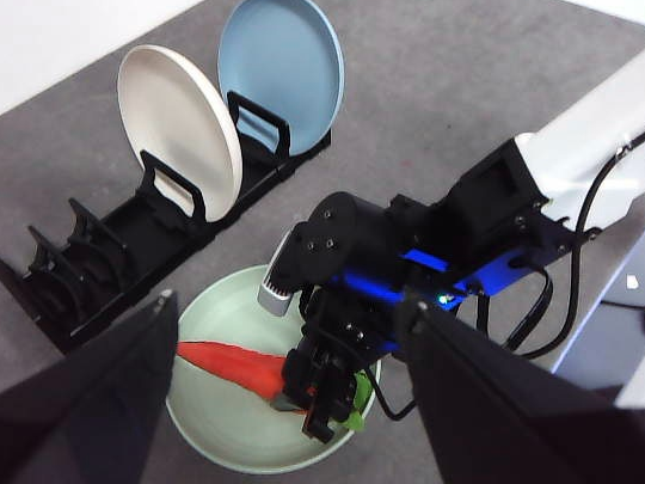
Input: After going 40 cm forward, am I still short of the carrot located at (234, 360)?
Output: no
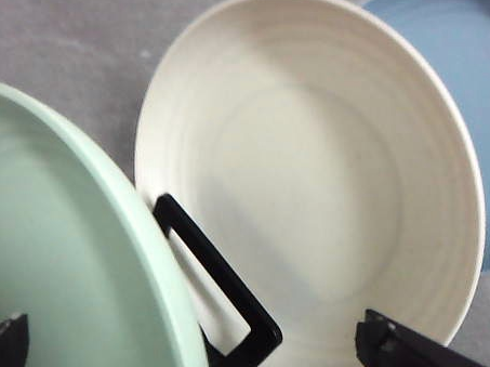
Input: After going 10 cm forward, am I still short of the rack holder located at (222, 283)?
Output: yes
